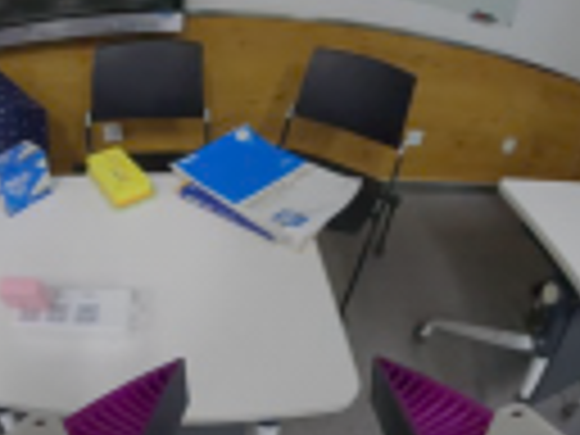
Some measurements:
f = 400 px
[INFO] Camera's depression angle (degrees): 38 degrees
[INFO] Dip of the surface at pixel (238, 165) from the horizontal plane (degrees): 5 degrees
